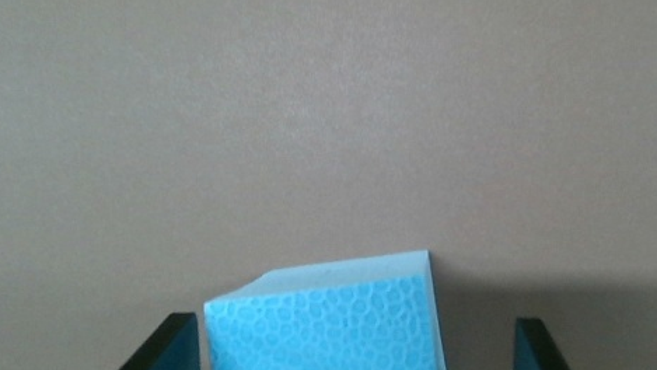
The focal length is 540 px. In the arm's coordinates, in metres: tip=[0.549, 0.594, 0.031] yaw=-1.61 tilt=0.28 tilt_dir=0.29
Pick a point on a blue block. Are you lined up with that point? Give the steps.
Blue block: pixel (327, 353)
Going straight down, the gripper lands at: (361, 328)
Gap right in the picture ~ -0.004 m
Gap up in the picture ~ 0.000 m
Picture right, in the arm's axes = (cos(yaw), sin(yaw)) = (cos(-1.61), sin(-1.61)) = (-0.039, -0.999)
Picture up, in the arm's axes = (-sin(yaw), cos(yaw)) = (0.999, -0.039)
Move = gap right * picture right + gap up * picture up = -0.004 * (-0.039, -0.999) + 0.000 * (0.999, -0.039) = (0.000, 0.004) m
Goal = tip + move = (0.549, 0.594) + (0.000, 0.004) = (0.549, 0.598) m
Length of the move = sqrt(0.000**2 + 0.004**2) = 0.004 m
Lined up (within 0.02 m)? 0.004 < 0.02, so yes
